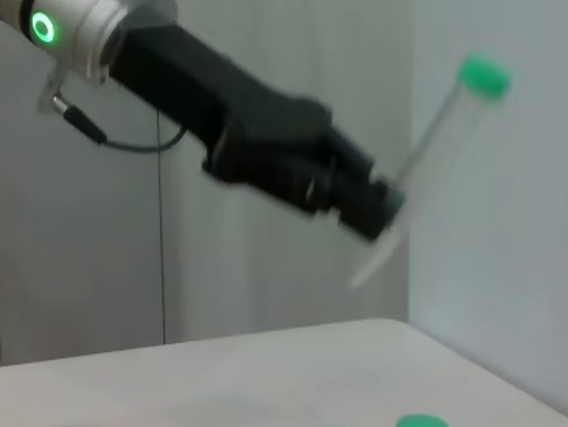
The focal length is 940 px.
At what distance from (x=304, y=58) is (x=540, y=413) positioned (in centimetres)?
63.8

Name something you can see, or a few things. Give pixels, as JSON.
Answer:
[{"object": "test tube", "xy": [436, 169]}]

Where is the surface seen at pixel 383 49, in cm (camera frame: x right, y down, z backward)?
(11.2, -18.5, -105.1)

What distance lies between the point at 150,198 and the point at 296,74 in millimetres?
792

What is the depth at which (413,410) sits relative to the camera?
2.478 feet

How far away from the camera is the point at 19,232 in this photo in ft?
6.455

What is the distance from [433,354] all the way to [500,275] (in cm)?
11.5

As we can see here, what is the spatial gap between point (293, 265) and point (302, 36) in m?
0.340

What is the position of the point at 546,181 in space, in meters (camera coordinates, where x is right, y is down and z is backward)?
(0.207, -0.025, -0.739)

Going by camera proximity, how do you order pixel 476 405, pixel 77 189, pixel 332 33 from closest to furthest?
pixel 476 405, pixel 332 33, pixel 77 189

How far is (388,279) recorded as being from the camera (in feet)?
3.608

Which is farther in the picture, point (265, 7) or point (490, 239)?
point (265, 7)

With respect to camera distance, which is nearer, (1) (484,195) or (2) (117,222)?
(1) (484,195)

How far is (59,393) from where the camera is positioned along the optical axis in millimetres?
787

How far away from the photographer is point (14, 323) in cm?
201.3

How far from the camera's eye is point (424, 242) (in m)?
0.939

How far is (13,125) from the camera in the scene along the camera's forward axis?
6.266ft

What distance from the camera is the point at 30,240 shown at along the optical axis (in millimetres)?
1975
